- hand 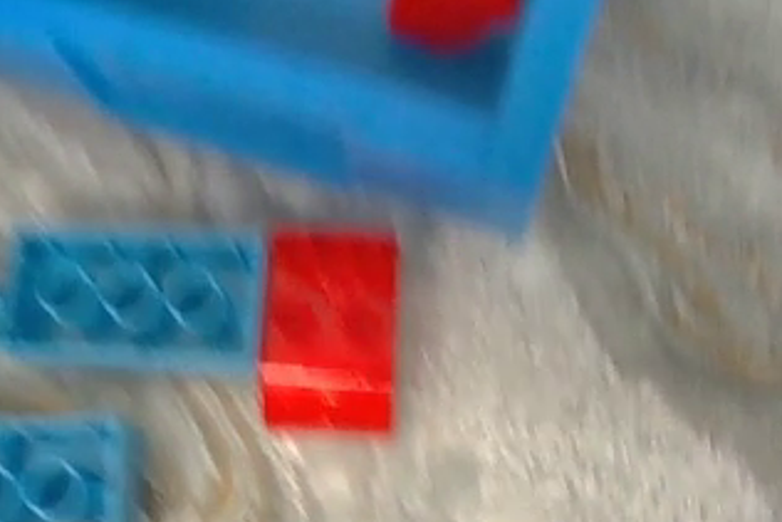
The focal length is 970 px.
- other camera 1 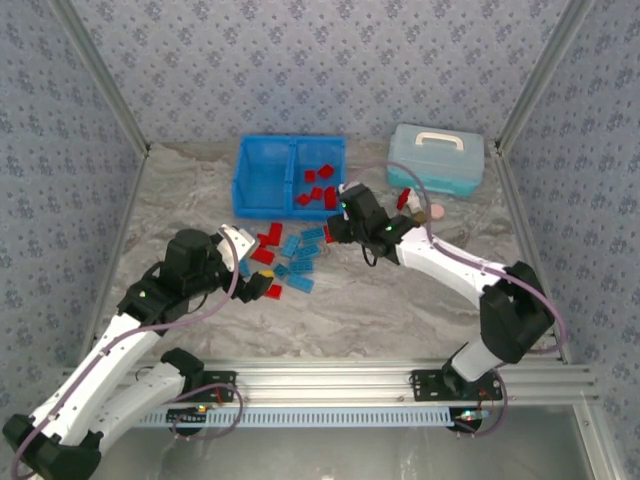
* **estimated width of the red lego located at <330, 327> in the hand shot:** 32 mm
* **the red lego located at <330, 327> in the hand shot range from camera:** 227 mm
